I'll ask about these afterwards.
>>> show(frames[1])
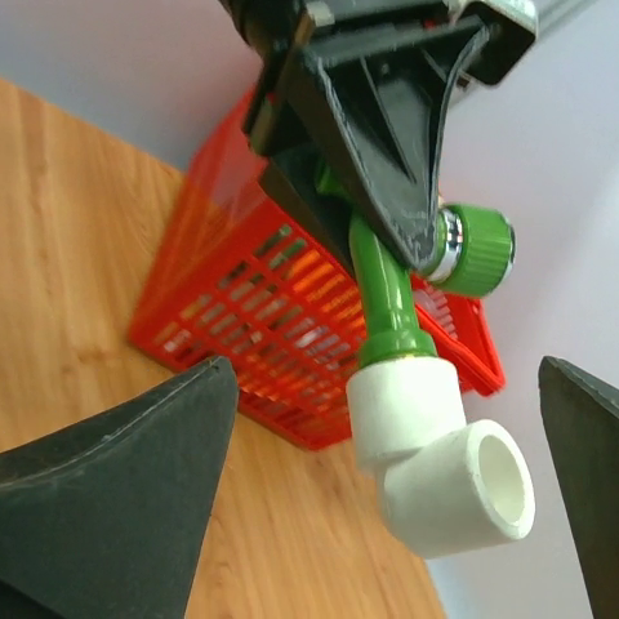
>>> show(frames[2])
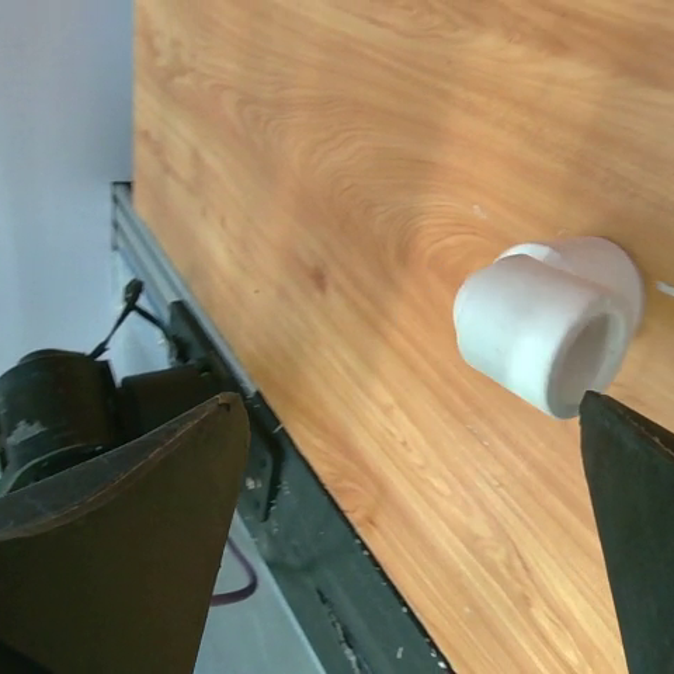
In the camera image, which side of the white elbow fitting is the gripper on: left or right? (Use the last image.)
left
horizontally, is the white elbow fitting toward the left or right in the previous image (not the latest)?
right
